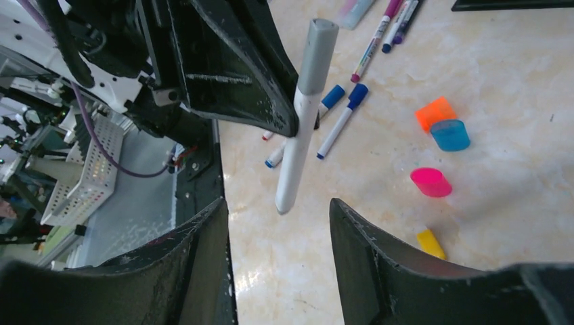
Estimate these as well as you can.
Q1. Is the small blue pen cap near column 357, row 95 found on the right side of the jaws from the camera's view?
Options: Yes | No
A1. Yes

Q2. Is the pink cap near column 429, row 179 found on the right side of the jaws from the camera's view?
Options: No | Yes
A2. Yes

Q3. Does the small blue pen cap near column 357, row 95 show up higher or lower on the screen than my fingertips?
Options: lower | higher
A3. higher

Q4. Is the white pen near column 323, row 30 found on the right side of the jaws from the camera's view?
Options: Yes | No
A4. Yes

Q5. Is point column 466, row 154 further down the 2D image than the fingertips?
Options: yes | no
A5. no

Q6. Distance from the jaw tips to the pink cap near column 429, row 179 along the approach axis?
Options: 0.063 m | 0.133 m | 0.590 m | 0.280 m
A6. 0.063 m

